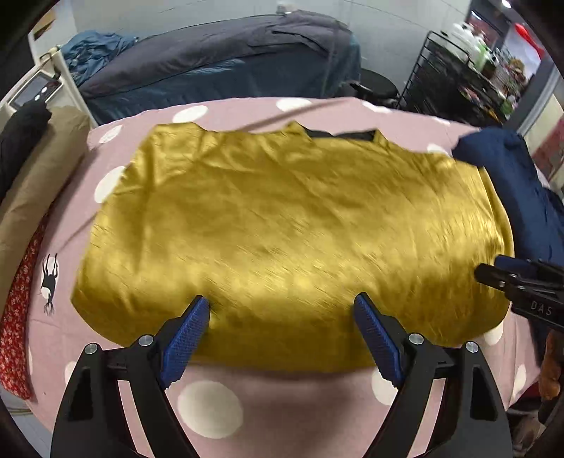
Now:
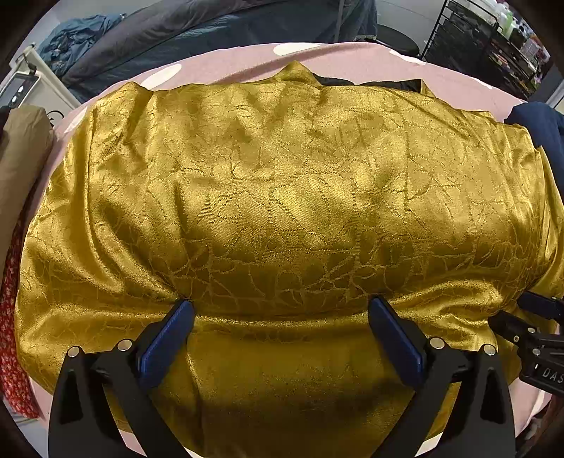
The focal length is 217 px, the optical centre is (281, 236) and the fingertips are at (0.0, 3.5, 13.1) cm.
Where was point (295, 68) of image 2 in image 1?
[293, 125]
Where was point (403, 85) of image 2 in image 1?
[368, 135]
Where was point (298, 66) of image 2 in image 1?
[294, 123]
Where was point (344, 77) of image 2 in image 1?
[326, 129]
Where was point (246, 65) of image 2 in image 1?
[259, 116]
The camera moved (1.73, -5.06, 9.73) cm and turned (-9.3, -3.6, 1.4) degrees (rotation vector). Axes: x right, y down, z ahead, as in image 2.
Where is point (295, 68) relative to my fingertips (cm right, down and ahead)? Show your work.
Same point in image 1: (293, 125)
Lens distortion: too large to triangulate
Depth by eye ≈ 14.1 cm
Right of the camera ≈ 1.1 cm
Down from the camera ≈ -14.1 cm
From the fingertips = (right, down, depth) - fingertips = (1.1, -14.1, 14.1) - (0.0, 3.5, 13.1) = (1.1, -17.6, 1.0) cm
Between the fingers? no
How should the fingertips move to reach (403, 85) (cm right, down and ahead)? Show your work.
Same point in image 1: (368, 135)
Lens distortion: too large to triangulate
Depth by eye ≈ 15.1 cm
Right of the camera ≈ 12.2 cm
Down from the camera ≈ -15.2 cm
From the fingertips = (right, down, depth) - fingertips = (12.2, -15.2, 15.1) - (0.0, 3.5, 13.1) = (12.2, -18.7, 2.0) cm
Between the fingers? no
